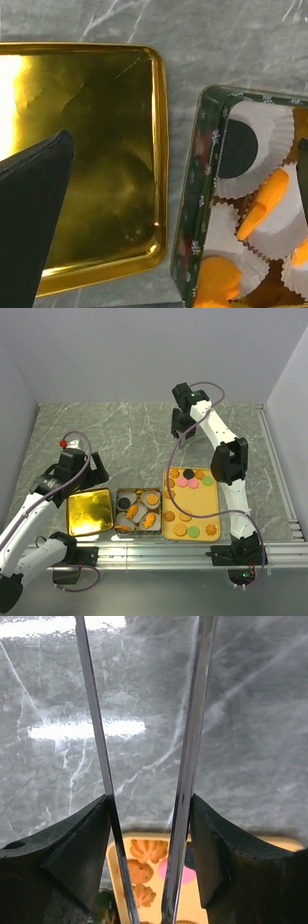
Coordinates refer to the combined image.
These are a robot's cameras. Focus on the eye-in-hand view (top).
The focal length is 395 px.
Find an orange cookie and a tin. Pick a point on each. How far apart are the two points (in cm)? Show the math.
Orange cookie: at (264, 201), depth ≈ 30.2 cm
Tin: at (190, 206), depth ≈ 29.6 cm
Difference in the image plane ≈ 5.6 cm
Depth difference = 30.2 − 29.6 = 0.6 cm
Distance = √(difference in the image plane² + depth difference²) = √(5.6² + 0.6²) = 5.6 cm
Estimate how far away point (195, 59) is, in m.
0.301
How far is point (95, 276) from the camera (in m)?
0.296
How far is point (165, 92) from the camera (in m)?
0.285
